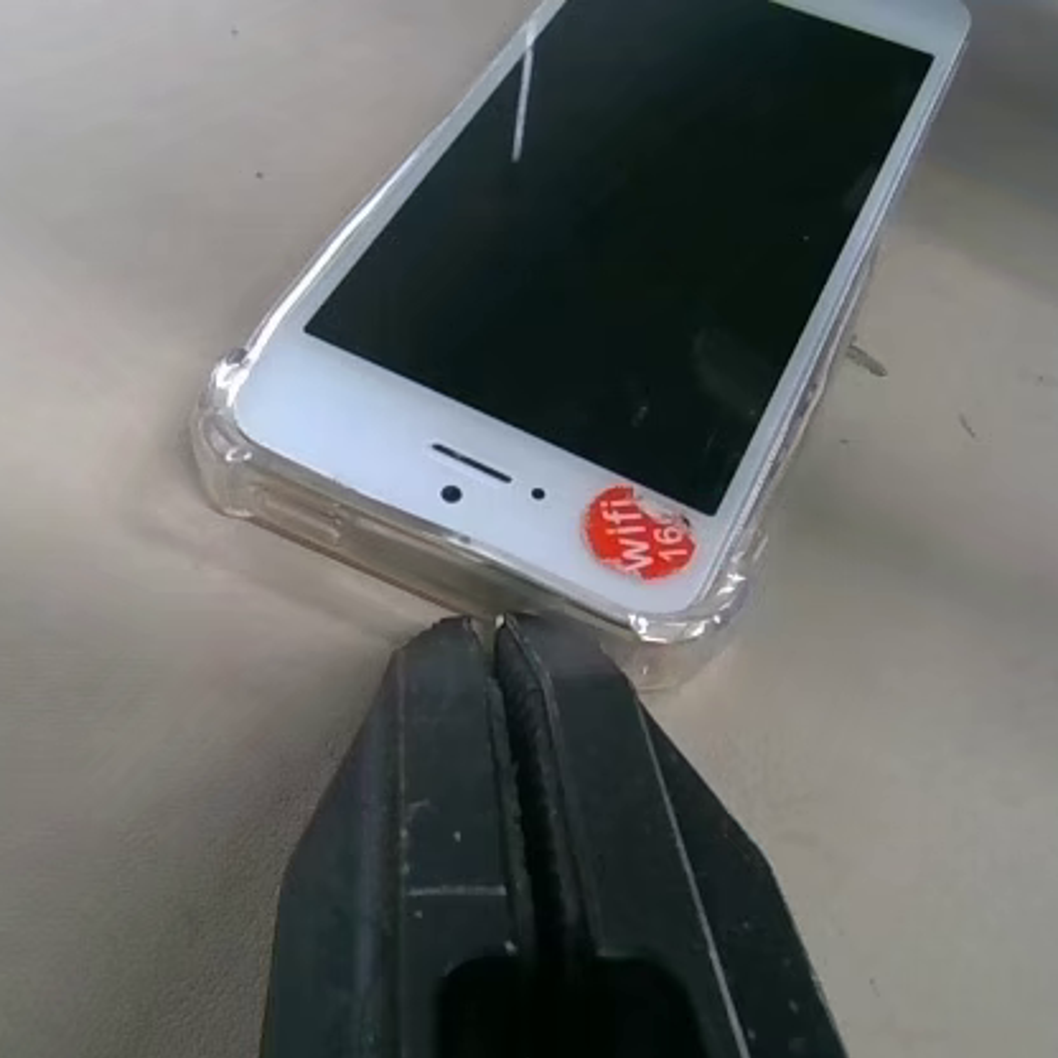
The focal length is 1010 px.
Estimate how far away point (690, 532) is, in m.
0.102
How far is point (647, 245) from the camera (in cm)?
12.0
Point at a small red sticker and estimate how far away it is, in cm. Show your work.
Position in the image: (642, 540)
Endpoints: (587, 509), (687, 564)
Size in pixels = sqrt((687 - 587)^2 + (564 - 509)^2) = 114 px
Real size ≈ 1.1 cm
Distance from the camera = focal length * real size / size in pixels = 1010 * 1.1 / 114 = 9.7 cm
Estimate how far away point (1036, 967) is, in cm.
9.5
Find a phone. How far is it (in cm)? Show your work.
Position in the image: (545, 367)
Endpoints: (397, 173), (830, 356)
Size in pixels = sqrt((830 - 397)^2 + (356 - 173)^2) = 470 px
Real size ≈ 5.6 cm
Distance from the camera = focal length * real size / size in pixels = 1010 * 5.6 / 470 = 12.0 cm
